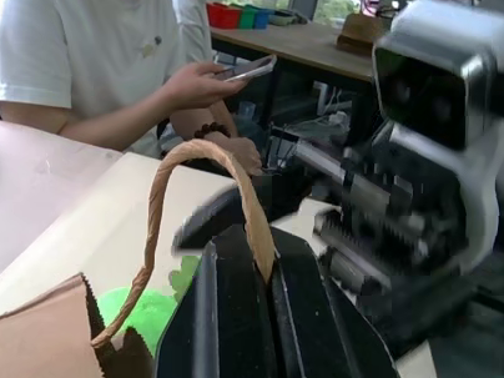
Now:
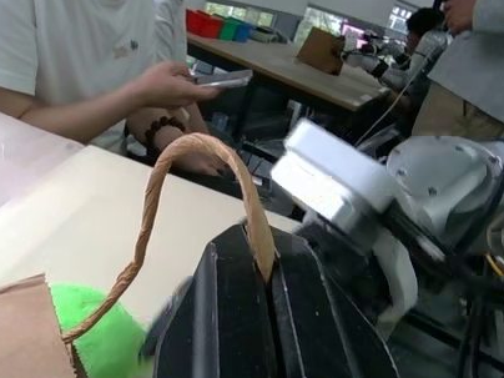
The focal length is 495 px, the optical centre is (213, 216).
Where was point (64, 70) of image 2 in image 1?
[95, 82]
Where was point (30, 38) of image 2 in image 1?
[61, 55]
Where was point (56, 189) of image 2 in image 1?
[103, 198]
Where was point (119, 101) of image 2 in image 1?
[150, 106]
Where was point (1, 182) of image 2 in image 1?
[52, 197]
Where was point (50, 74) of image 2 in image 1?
[84, 87]
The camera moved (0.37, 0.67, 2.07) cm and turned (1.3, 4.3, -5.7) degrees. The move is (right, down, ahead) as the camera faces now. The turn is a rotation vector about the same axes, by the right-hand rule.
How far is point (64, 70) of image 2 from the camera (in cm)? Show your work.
Same point in image 1: (95, 82)
Lens distortion: small
Corrected for the turn = (95, 82) rotated by (-1.3, -4.3, 5.7) degrees = (70, 78)
Parallax in y = 78 − 70 = 8 px, too small to triangulate
Depth ≈ 78.7 cm
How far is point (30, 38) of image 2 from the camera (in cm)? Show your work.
Same point in image 1: (61, 55)
Lens distortion: small
Corrected for the turn = (61, 55) rotated by (-1.3, -4.3, 5.7) degrees = (37, 47)
Parallax in y = 47 − 38 = 9 px, too small to triangulate
Depth ≈ 73.2 cm
